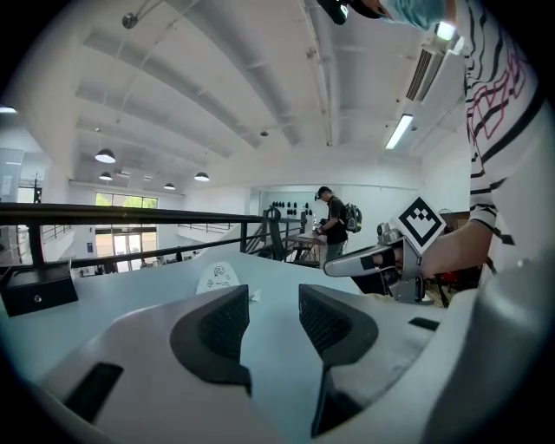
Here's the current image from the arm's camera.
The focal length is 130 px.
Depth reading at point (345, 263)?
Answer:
approx. 0.19 m
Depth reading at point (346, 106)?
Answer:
approx. 2.18 m
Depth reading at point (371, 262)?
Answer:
approx. 0.16 m
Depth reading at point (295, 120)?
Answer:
approx. 3.04 m
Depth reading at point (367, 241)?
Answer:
approx. 3.34 m
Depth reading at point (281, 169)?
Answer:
approx. 4.40 m
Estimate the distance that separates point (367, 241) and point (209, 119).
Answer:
approx. 5.80 m
